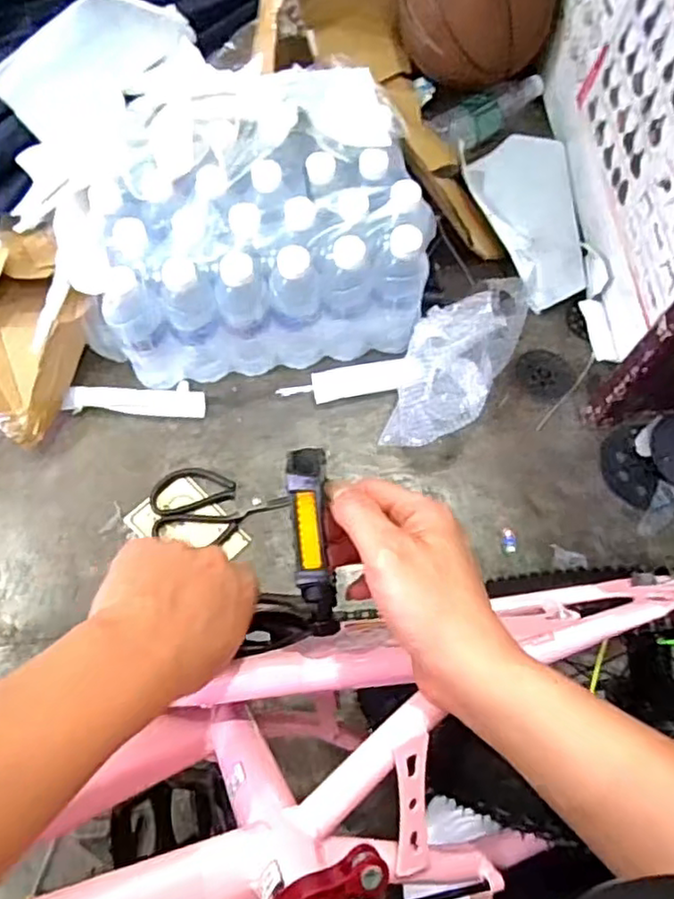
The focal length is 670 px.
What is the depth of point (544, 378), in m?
0.875
